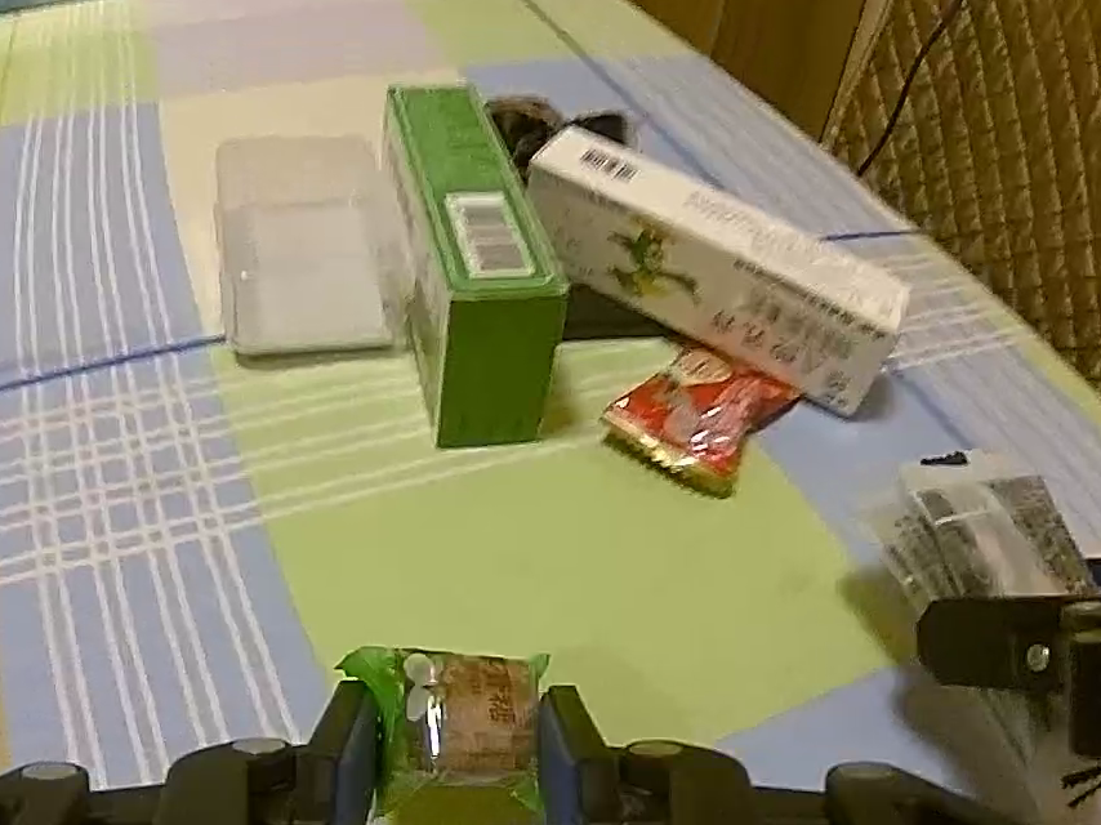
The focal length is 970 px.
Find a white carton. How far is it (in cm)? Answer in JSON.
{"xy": [778, 297], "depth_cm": 28.1}
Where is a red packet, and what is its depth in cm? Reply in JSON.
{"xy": [683, 419], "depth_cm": 27.0}
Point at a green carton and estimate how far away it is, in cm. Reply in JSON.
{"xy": [484, 273], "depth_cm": 23.8}
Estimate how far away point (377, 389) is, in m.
0.286
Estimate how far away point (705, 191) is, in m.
0.294
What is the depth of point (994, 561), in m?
0.184
